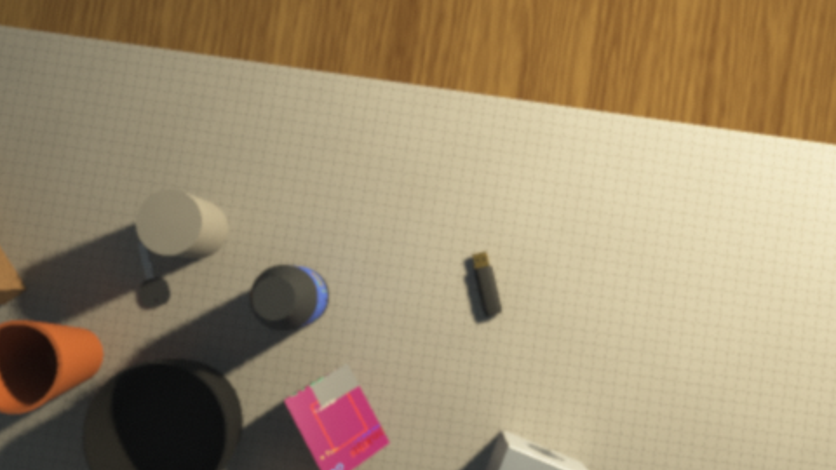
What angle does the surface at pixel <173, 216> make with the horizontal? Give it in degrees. Approx. 0 deg.
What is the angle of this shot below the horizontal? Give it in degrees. Approx. 86 deg.
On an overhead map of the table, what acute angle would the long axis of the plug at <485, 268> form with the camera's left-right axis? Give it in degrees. Approx. 77 deg.
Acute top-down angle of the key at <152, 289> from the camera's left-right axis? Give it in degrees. Approx. 74 deg.
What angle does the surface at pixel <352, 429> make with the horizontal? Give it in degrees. Approx. 45 deg.
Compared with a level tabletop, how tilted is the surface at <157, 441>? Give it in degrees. Approx. 0 deg.
